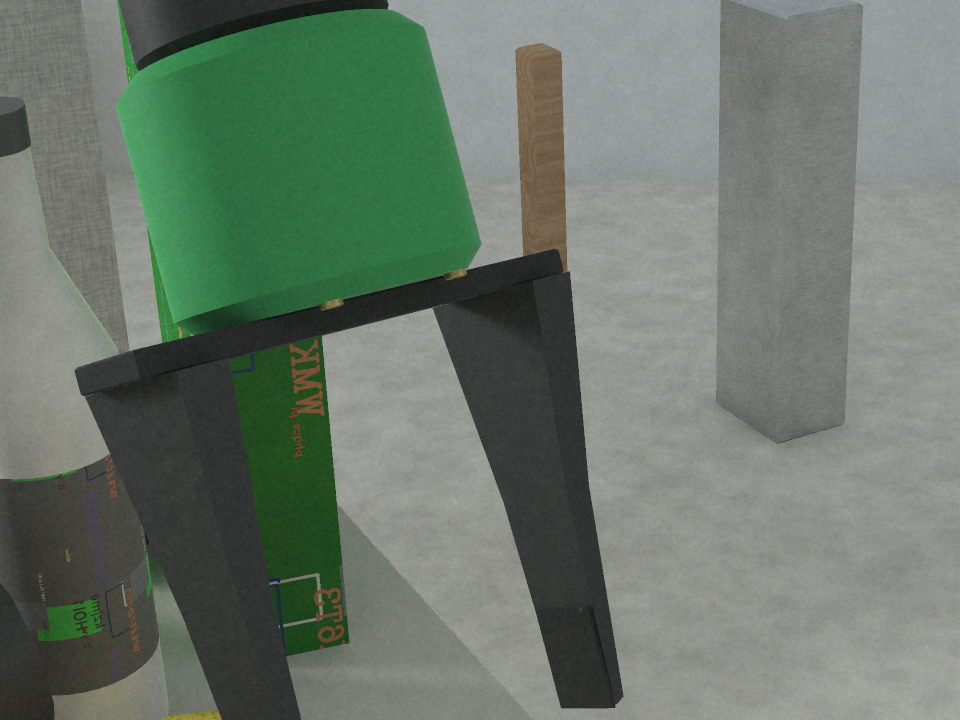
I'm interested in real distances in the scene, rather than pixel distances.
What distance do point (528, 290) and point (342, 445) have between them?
2330mm

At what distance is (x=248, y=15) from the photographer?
358mm

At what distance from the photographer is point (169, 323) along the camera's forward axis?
3.072ft

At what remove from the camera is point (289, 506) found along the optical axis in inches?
33.82

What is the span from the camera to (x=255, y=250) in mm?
354

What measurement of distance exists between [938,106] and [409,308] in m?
3.38

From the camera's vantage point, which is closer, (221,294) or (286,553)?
(221,294)

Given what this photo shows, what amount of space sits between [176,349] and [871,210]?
130.15 inches

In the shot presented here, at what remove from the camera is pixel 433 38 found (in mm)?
3704

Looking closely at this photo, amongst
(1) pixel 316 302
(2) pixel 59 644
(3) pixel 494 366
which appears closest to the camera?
(1) pixel 316 302

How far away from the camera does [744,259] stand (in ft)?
8.58

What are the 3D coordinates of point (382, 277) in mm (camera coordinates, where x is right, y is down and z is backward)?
(-20, -17, -358)

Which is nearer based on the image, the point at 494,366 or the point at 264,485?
the point at 494,366

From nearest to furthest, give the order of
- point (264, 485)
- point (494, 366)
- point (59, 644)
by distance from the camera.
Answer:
point (494, 366), point (59, 644), point (264, 485)

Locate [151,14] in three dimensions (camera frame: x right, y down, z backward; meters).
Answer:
(-0.067, -0.071, -0.366)

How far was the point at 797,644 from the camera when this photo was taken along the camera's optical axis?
218.3cm

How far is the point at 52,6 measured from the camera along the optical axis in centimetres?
135.6

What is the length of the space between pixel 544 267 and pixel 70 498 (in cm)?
40.7

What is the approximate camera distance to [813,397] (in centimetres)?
265.3

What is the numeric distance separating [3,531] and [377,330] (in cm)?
234.2

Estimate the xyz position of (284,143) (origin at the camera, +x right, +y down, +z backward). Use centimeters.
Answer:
(-3.8, -4.3, -35.2)
